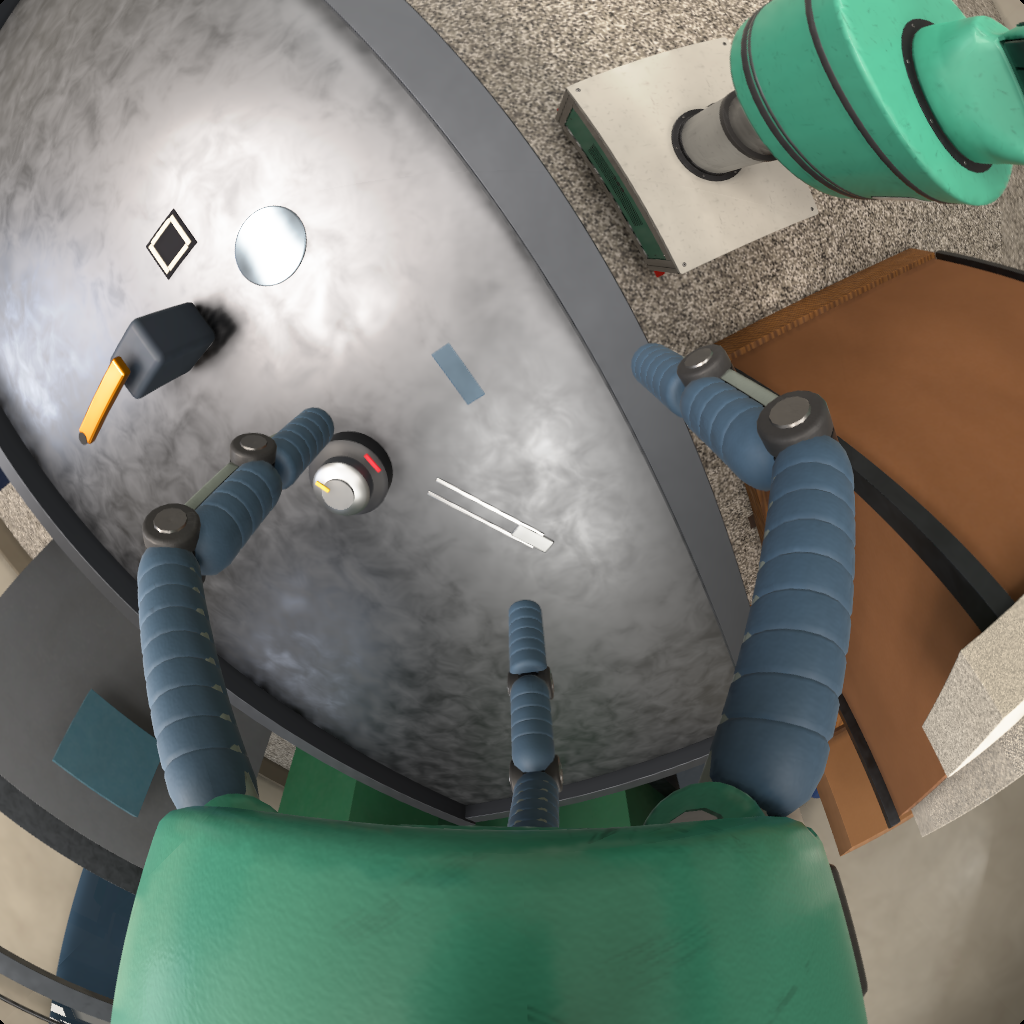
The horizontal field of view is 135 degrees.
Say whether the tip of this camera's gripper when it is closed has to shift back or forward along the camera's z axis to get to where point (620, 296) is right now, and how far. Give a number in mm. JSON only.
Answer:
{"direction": "forward", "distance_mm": 216}

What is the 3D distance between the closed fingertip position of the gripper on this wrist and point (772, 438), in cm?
11.3

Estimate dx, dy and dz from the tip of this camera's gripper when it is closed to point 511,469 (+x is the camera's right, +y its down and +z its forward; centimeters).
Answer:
(0.6, -4.1, 39.0)

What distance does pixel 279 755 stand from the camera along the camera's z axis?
3.016 m

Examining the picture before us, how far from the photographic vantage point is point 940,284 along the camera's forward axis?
2.521ft

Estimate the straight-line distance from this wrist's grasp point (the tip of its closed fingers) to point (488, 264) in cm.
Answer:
35.7

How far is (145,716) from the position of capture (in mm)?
1593

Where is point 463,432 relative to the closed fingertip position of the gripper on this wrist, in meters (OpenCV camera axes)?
(-0.053, -0.085, 0.361)

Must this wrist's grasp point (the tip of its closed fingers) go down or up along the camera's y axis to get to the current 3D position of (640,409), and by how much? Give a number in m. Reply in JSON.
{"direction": "up", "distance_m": 0.098}

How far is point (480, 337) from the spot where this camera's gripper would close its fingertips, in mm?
350

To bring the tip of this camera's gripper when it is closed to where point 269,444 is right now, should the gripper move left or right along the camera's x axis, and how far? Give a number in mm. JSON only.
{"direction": "left", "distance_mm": 66}

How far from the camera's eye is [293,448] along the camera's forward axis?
122mm

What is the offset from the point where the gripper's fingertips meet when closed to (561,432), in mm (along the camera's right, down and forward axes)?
(67, -85, 362)

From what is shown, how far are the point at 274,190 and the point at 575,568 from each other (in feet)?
2.152

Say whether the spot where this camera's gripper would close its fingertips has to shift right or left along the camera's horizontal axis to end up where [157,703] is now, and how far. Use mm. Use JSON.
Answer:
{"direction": "left", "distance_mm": 52}

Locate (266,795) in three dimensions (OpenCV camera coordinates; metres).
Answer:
(-2.217, 2.560, 2.903)

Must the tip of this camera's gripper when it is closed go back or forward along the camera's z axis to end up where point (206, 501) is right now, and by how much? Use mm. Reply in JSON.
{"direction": "back", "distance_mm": 77}

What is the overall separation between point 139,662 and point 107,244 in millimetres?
2405

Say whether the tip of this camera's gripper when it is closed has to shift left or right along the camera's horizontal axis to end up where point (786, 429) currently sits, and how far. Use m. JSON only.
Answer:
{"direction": "right", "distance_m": 0.055}

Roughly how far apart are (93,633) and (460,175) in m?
2.706
